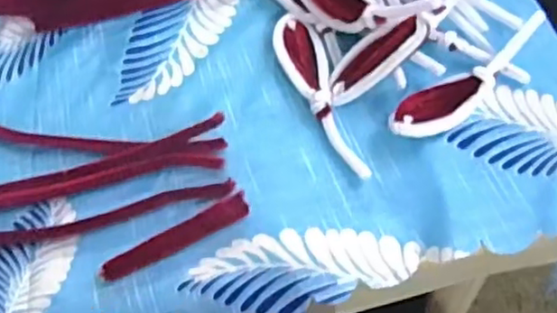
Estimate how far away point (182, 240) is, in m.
0.333
